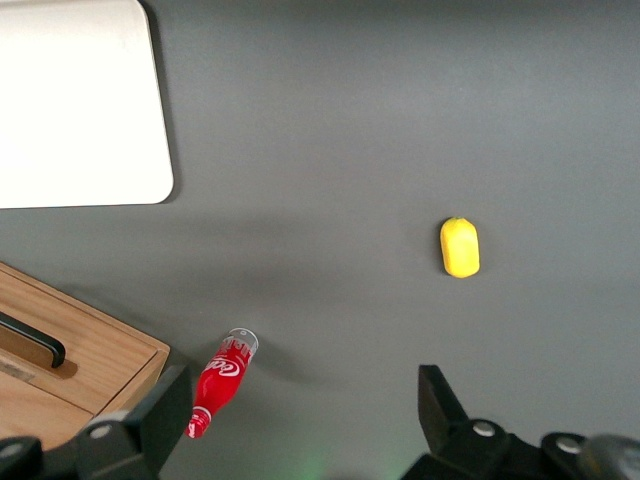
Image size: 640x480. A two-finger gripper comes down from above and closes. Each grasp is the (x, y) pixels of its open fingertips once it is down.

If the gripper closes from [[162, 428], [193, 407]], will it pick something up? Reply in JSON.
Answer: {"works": false, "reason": "misses"}

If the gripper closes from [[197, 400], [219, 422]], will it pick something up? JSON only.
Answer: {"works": true}

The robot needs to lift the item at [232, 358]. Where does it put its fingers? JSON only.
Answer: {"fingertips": [[197, 394], [223, 427]]}

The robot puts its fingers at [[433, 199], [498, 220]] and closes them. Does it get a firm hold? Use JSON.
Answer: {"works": false, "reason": "misses"}

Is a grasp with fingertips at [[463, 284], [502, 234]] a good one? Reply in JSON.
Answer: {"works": false, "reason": "slips"}

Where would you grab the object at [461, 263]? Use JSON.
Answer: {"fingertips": [[433, 248], [480, 242]]}

